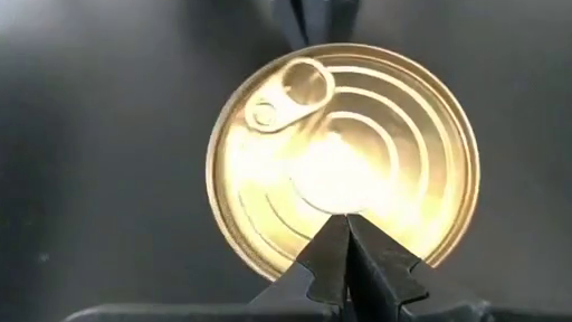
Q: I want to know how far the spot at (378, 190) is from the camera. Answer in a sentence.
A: The range from the camera to the spot at (378, 190) is 12.3 cm.
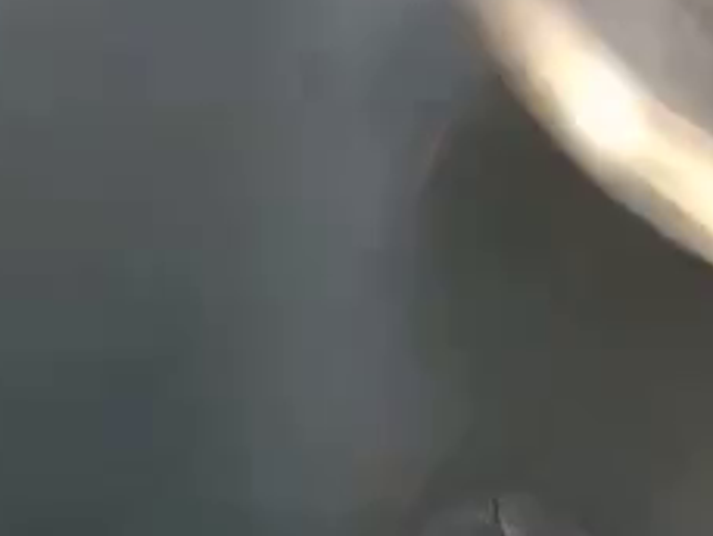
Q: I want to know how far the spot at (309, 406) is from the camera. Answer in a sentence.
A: The range from the camera to the spot at (309, 406) is 11.6 cm.
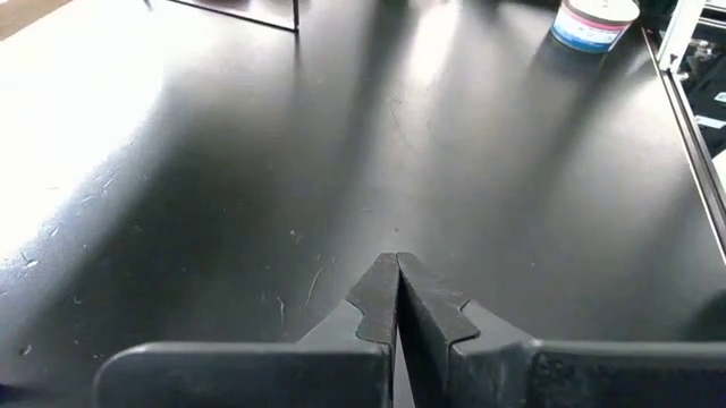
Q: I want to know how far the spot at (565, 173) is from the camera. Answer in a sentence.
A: The range from the camera to the spot at (565, 173) is 32.4 cm.
